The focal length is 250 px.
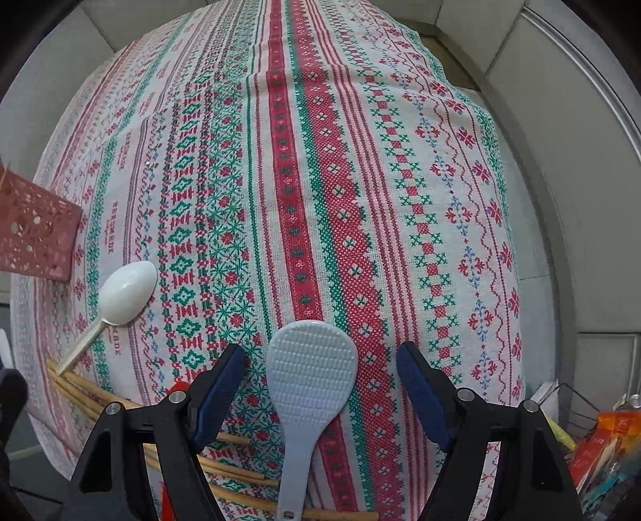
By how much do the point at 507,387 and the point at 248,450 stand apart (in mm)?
162

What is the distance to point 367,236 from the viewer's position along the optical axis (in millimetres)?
125

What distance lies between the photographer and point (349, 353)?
0.377 feet

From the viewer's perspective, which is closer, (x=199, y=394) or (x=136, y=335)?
(x=199, y=394)

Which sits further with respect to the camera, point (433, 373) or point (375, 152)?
point (375, 152)

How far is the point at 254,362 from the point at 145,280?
83 mm

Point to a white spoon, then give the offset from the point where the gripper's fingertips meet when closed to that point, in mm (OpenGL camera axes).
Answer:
(126, 293), offset (-119, 30, 14)

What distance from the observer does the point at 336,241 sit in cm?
12.5

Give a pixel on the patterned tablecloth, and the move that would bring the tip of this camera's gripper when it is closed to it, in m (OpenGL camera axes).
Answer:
(305,160), offset (-0.011, 0.105, 0.000)

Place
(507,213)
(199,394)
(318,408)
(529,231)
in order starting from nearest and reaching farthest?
1. (199,394)
2. (318,408)
3. (507,213)
4. (529,231)

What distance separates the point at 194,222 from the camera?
0.416 feet

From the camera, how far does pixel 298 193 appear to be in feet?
0.419

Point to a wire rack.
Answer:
(583, 415)

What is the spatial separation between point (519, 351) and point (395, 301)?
98 millimetres

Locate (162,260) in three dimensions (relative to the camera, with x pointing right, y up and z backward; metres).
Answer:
(-0.096, 0.013, -0.127)

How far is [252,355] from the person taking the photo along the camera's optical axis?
0.395ft

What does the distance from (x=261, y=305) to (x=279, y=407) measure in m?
0.054

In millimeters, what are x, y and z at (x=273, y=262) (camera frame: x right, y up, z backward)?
(-25, 10, -124)

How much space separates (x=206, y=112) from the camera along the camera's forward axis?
13.8cm

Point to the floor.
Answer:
(536, 307)

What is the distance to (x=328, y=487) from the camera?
0.110m
